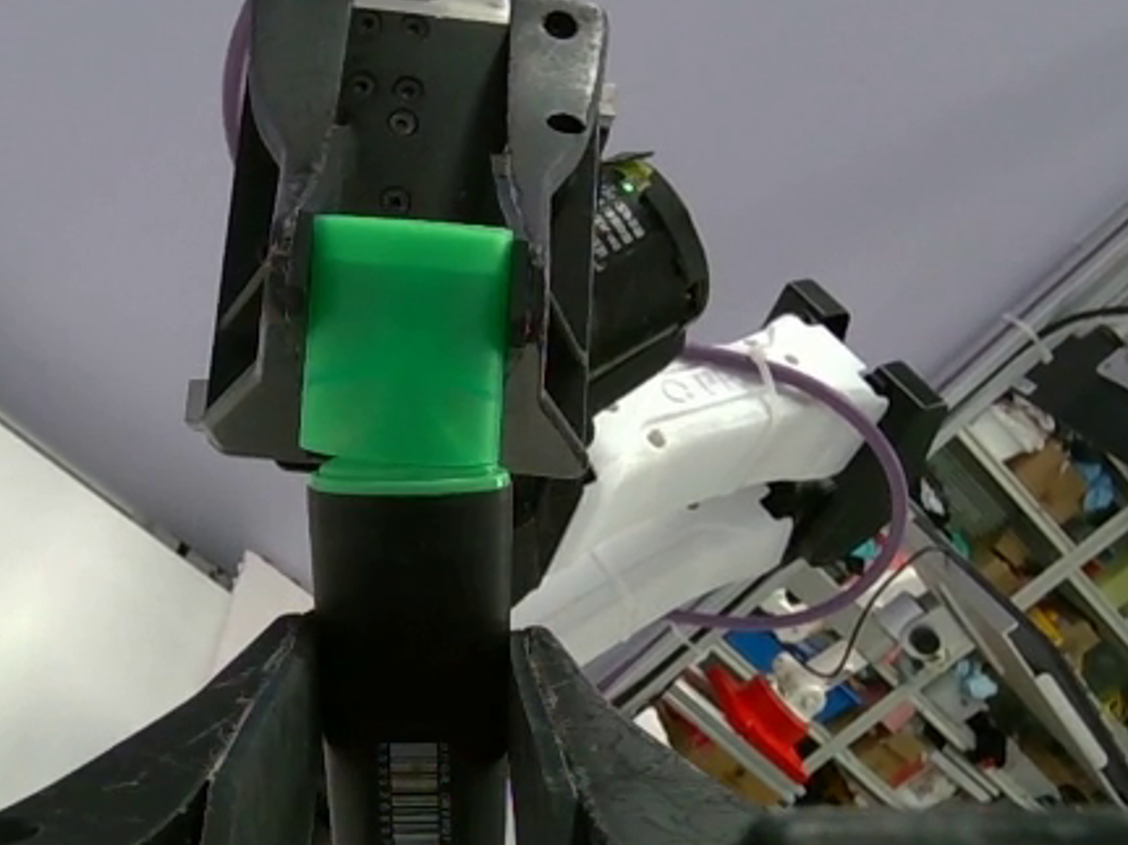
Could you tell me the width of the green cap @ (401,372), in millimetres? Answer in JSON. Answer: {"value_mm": 26}
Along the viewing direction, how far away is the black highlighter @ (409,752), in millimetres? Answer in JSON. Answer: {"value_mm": 144}
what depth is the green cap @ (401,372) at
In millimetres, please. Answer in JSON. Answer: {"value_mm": 134}
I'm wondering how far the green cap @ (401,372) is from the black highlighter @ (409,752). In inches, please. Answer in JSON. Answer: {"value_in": 2.1}
